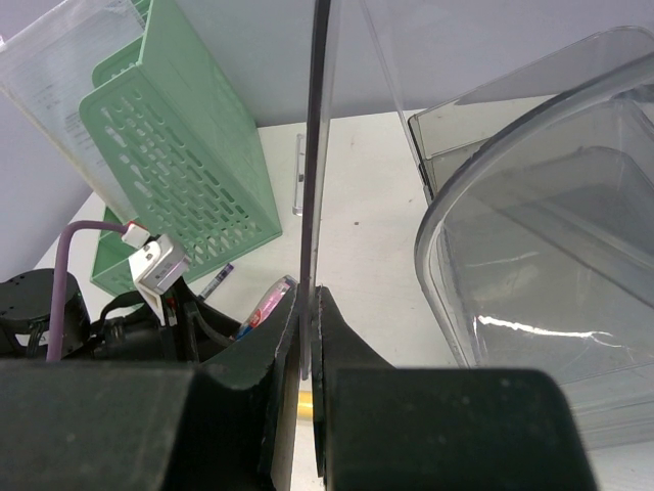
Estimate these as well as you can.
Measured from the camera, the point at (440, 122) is 33.4 cm away.
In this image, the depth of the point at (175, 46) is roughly 48.2 cm.
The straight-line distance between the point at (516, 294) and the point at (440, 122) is 17.2 cm.
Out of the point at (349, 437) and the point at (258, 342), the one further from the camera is the point at (258, 342).
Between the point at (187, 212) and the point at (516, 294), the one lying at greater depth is the point at (187, 212).
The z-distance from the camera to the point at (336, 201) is 55.7 cm.
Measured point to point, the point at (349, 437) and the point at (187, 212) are 50.2 cm apart.
